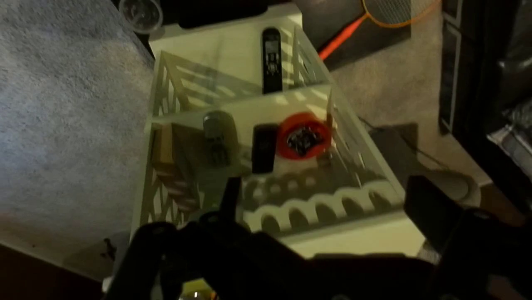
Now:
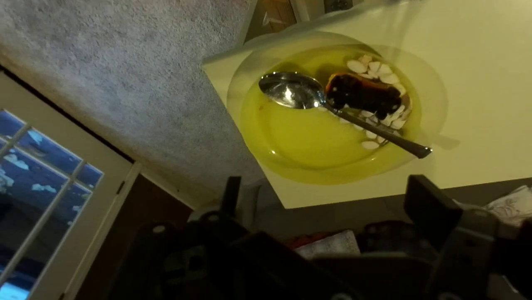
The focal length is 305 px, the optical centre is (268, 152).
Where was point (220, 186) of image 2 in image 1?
[90, 236]
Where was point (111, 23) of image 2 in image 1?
out of view
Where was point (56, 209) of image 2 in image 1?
out of view
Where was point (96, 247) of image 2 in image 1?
out of view
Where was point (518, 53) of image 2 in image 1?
hidden
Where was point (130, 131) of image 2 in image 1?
out of view
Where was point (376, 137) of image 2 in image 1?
out of view
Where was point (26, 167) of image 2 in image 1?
out of view
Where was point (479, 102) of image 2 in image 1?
hidden
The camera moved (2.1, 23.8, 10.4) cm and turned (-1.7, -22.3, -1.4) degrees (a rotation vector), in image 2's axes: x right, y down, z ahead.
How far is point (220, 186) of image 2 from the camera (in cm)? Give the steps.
In image 1: (90, 236)
Lens distortion: small
Without the rotation = (90, 236) rotated by (1.7, 22.3, 1.4) degrees = (224, 214)
Disparity in y = 214 − 186 = 28 px
Pixels from centre = 214 − 152 = 62 px
Depth = (focal length × move down − pixels from centre × move ahead) / disparity = (305 × 23.8 − 62 × 10.4) / 28 = (7259 − 644.8) / 28 = 6614.2 / 28 = 236.2 cm
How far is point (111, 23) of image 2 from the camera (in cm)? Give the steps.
In image 1: out of view, so can't triangulate
Depth ≈ 152.2 cm
